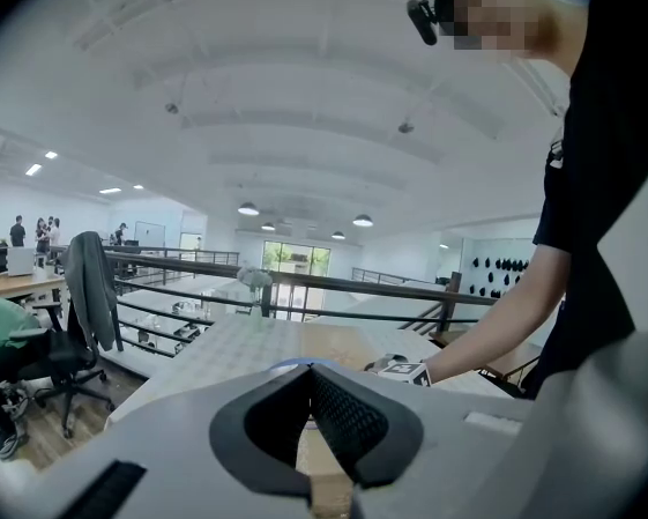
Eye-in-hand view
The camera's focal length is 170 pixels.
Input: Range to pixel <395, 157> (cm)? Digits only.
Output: 324.0
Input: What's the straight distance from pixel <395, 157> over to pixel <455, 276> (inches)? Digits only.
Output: 100.3
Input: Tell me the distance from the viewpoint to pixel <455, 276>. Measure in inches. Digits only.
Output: 107.1
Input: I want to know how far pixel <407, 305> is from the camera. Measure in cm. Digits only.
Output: 266.2
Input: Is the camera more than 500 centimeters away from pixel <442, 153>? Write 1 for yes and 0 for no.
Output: 0
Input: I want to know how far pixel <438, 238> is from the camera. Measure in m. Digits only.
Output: 3.889
